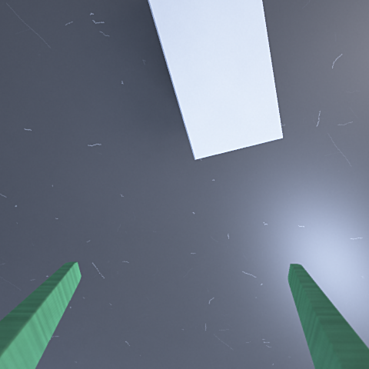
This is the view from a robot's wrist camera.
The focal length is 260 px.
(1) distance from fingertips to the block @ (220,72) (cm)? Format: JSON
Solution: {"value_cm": 10.7}
